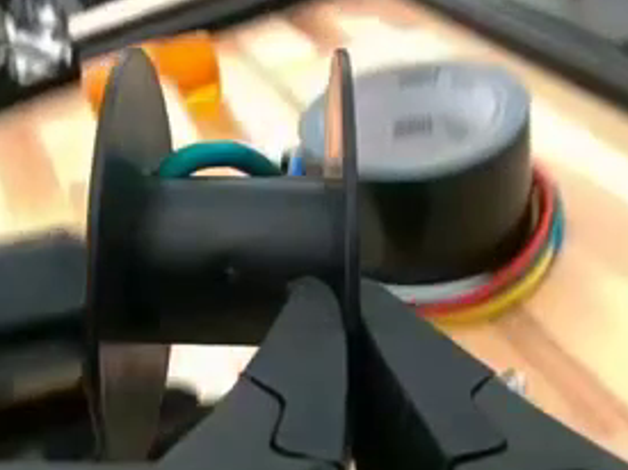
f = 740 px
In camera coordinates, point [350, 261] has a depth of 10.0 centimeters.
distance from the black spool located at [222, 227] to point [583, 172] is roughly 33.2 centimeters
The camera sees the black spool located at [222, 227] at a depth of 11.3 centimeters.
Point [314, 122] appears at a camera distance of 35.1 centimeters.
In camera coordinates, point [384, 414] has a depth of 7.9 centimeters.
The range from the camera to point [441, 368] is 7.8 centimeters.
